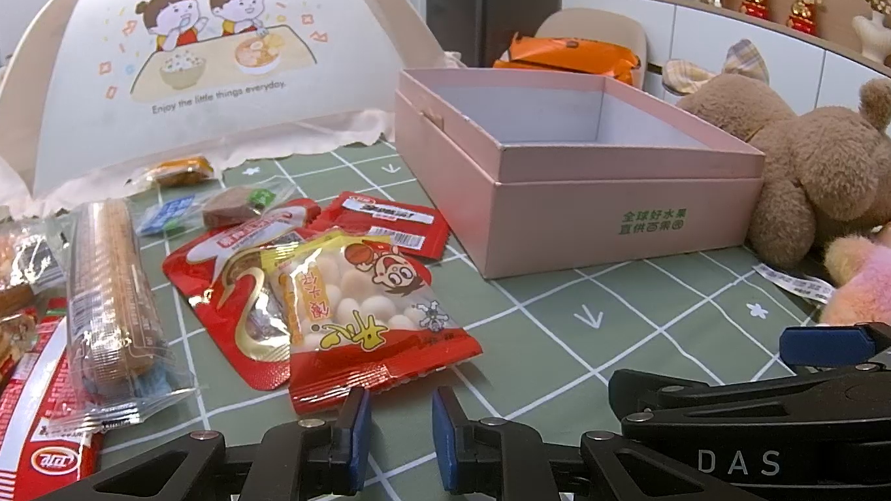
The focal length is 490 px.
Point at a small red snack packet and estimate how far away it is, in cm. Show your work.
Pixel: (415, 229)
Edges: (326, 208), (447, 237)
Apparent size = √((447 - 326)² + (237 - 208)²) = 124 px
Actual size ≈ 7.2 cm
Distance = focal length · actual size / apparent size = 490 · 7.2 / 124 = 28.5 cm
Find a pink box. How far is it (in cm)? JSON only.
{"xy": [546, 170], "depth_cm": 21.1}
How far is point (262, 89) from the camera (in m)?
0.391
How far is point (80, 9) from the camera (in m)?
0.329
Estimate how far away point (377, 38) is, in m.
0.424
